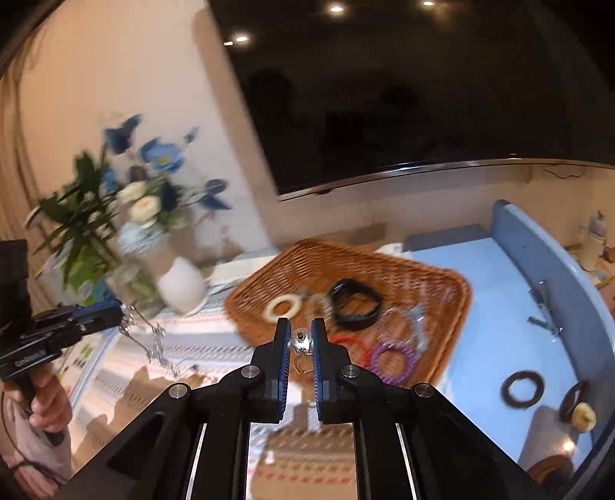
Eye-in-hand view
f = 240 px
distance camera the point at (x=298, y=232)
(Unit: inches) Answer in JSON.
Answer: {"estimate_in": 18.4}
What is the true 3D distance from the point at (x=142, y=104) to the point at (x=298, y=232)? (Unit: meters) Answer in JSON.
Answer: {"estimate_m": 0.436}
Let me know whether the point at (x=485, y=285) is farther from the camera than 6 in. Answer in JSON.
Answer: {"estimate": true}
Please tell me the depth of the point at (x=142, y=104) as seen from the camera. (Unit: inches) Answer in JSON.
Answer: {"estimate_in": 12.5}
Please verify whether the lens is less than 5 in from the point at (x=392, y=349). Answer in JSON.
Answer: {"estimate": false}
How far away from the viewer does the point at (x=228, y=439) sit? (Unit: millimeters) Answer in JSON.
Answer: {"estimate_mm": 48}
